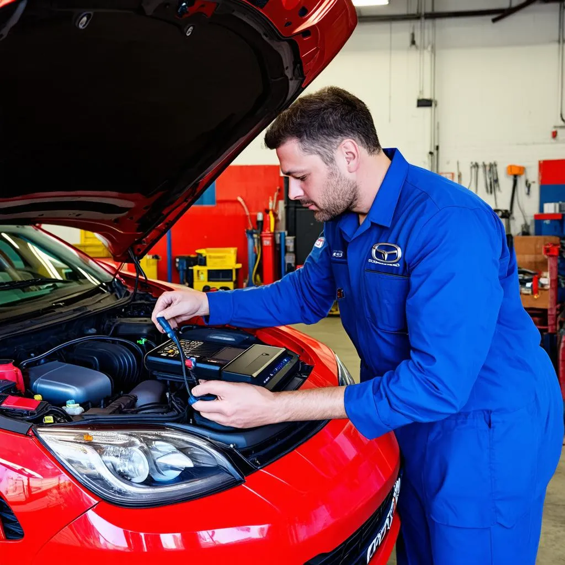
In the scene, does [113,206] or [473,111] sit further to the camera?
[473,111]

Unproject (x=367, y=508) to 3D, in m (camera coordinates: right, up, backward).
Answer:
(0.20, -0.52, -1.18)

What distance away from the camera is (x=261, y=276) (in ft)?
23.9

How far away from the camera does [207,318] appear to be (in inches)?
68.7

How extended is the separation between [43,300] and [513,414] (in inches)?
60.1

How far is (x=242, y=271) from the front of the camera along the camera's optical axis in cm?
742

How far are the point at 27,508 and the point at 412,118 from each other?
24.0 ft

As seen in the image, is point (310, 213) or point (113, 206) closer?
point (113, 206)

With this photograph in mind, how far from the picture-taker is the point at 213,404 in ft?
3.64

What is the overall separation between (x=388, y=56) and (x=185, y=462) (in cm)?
740

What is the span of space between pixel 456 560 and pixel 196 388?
753mm

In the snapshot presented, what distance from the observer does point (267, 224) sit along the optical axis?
277 inches

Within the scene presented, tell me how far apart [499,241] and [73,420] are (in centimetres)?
103

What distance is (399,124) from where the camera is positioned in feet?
24.2

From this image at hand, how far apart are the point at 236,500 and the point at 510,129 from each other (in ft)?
24.3

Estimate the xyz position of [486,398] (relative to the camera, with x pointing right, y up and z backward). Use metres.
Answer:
(0.48, -0.27, -1.21)

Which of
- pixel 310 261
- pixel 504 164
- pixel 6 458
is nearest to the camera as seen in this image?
pixel 6 458

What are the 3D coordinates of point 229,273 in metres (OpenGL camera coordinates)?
(-0.69, 0.12, -6.58)

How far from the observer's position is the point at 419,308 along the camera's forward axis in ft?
3.53

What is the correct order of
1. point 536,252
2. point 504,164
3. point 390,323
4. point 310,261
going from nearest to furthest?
point 390,323 < point 310,261 < point 536,252 < point 504,164

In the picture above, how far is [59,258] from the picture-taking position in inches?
86.4

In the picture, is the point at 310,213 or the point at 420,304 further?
the point at 310,213

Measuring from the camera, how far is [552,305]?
351cm
